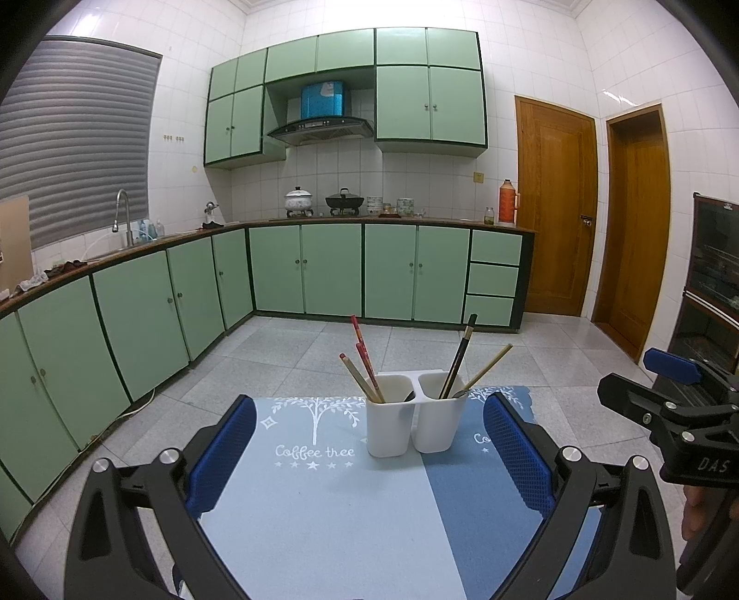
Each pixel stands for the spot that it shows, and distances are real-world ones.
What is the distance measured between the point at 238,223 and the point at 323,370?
5.057 feet

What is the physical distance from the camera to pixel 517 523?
0.274 metres

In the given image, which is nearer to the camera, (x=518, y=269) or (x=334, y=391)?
(x=334, y=391)

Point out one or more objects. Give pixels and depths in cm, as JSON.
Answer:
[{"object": "blue mat", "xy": [324, 508], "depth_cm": 32.3}, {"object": "white two-cup holder", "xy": [414, 416], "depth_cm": 39.9}]

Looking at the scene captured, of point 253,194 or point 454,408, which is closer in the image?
point 454,408

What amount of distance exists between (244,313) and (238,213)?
116.0 cm

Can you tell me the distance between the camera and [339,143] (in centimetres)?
217.4

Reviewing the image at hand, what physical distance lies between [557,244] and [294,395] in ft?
8.215

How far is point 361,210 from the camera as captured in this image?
216.1 cm

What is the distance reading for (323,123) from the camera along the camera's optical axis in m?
1.721

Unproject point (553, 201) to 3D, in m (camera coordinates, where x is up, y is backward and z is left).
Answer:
(1.012, -2.017, -1.659)

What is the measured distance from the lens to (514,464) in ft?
0.263

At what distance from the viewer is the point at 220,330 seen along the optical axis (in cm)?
180.5

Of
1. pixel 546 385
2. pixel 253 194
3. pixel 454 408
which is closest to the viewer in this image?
pixel 454 408

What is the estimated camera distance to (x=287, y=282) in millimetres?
2152

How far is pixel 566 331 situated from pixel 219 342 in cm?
280.6

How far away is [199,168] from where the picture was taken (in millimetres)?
1947

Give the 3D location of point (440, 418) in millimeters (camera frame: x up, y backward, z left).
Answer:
(-155, -389, -105)
